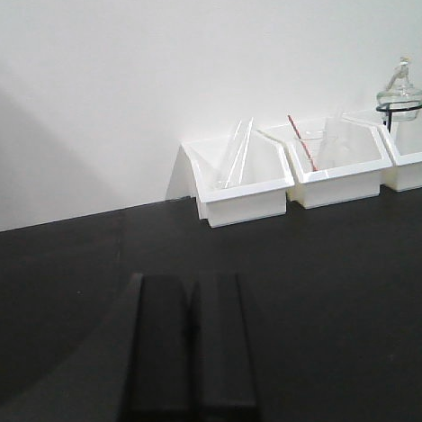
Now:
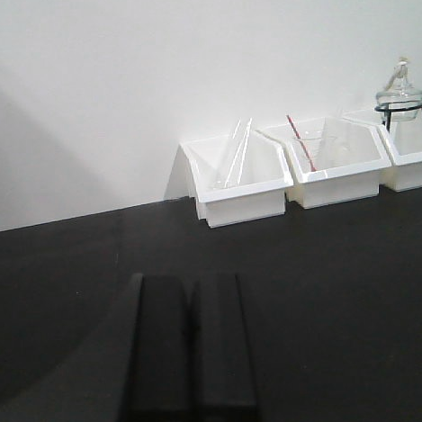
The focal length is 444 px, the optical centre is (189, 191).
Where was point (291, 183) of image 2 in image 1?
[292, 182]
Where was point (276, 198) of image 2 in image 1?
[277, 198]
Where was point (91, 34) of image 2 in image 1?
[92, 34]
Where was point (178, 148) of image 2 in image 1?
[179, 148]
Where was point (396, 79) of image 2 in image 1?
[397, 79]
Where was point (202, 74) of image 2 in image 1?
[203, 74]
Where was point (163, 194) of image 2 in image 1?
[164, 194]
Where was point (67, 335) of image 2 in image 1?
[68, 334]
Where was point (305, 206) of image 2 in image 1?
[306, 206]
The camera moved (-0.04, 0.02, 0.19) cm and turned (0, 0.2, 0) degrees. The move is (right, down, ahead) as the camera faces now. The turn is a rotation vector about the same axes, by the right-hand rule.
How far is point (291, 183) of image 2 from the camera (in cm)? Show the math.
In image 1: (292, 182)
Lens distortion: small
Corrected for the turn = (292, 182) rotated by (0, -0.2, 0) degrees = (290, 182)
Disparity in x = 290 - 291 = -1 px, too small to triangulate
Depth by eye ~ 70.0 cm
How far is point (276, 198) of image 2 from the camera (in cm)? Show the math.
In image 1: (277, 198)
Lens distortion: small
Corrected for the turn = (277, 198) rotated by (0, -0.2, 0) degrees = (275, 198)
Disparity in x = 275 - 276 = -1 px, too small to triangulate
Depth by eye ~ 72.4 cm
